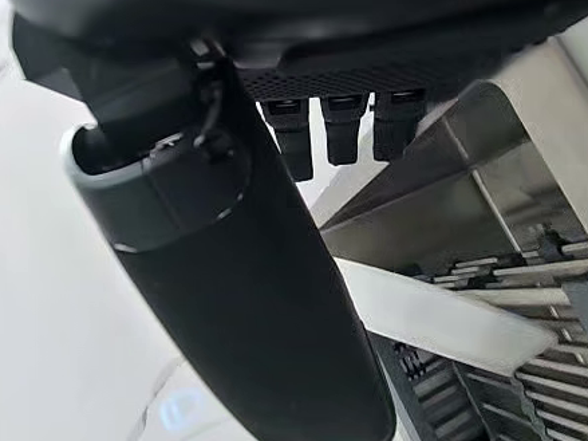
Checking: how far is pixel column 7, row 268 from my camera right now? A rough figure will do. approx. 50 cm
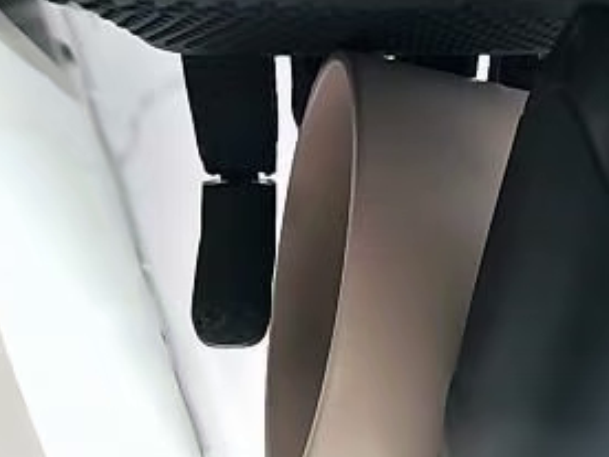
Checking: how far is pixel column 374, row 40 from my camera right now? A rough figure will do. approx. 11 cm
